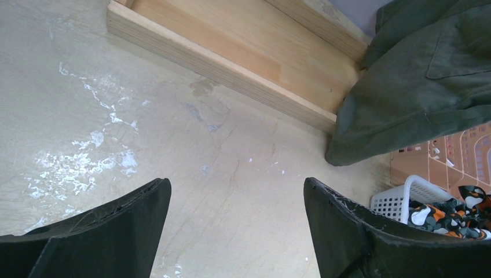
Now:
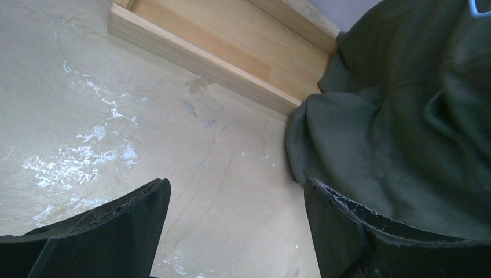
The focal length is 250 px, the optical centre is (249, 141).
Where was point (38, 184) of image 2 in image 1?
[31, 195]
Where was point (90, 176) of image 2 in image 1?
[86, 185]
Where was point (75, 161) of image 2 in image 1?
[71, 169]
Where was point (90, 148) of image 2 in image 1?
[86, 156]
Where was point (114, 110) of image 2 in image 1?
[113, 115]
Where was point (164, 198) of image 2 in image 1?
on the gripper
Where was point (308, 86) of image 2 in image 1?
[320, 86]
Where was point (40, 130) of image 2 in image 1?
[33, 137]
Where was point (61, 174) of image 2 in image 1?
[55, 183]
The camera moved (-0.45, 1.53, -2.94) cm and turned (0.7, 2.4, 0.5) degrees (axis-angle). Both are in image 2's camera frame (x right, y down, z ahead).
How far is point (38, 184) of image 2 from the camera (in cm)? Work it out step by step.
In image 1: (31, 195)
Lens distortion: small
Corrected for the turn = (31, 195) rotated by (-0.7, -2.4, -0.5) degrees = (12, 202)
Parallax in x = 12 - 38 = -26 px
Pixels from centre = 12 - 249 = -237 px
Depth = (focal length * move right - pixels from centre * move ahead) / parallax = (250 * (-0.45) - (-237) * (-2.94)) / (-26) = (-112.5 - 696.78) / (-26) = -809.28 / (-26) = 31.1 cm
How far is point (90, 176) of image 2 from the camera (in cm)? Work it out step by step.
In image 1: (86, 185)
Lens distortion: small
Corrected for the turn = (86, 185) rotated by (-0.7, -2.4, -0.5) degrees = (71, 191)
Parallax in x = 71 - 90 = -19 px
Pixels from centre = 71 - 249 = -178 px
Depth = (focal length * move right - pixels from centre * move ahead) / parallax = (250 * (-0.45) - (-178) * (-2.94)) / (-19) = (-112.5 - 523.32) / (-19) = -635.82 / (-19) = 33.5 cm
